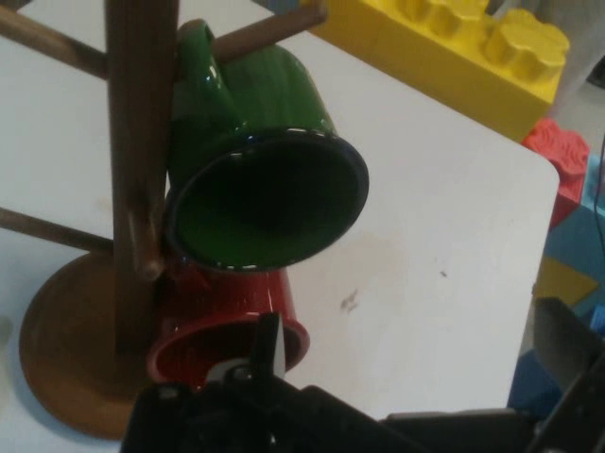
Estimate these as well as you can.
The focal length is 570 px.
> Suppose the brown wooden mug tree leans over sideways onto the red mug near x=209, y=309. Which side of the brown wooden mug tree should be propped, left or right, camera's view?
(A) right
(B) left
(A) right
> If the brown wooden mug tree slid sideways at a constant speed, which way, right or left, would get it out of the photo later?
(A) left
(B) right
(B) right
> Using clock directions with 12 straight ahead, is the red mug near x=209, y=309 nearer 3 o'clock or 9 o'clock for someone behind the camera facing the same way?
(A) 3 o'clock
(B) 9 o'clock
(B) 9 o'clock
